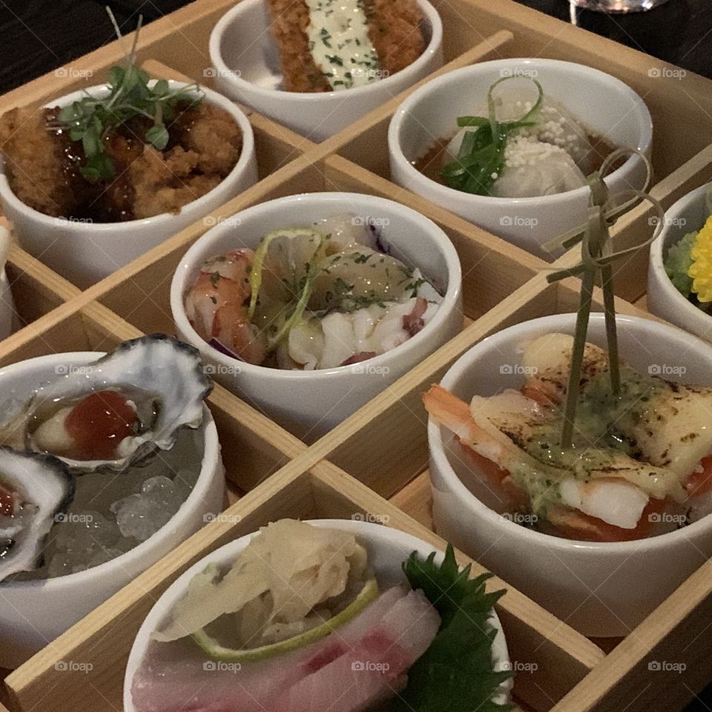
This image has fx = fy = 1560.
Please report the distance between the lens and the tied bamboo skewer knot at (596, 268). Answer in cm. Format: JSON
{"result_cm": 35.1}
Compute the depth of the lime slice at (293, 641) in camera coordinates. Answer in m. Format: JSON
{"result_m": 0.363}
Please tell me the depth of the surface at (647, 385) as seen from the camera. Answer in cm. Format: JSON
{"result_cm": 40.5}
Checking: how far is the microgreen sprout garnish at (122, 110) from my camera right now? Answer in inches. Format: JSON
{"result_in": 19.4}
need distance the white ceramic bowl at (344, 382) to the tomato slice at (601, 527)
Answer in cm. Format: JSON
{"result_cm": 8.4}
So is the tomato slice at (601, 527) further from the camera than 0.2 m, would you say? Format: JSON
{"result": true}
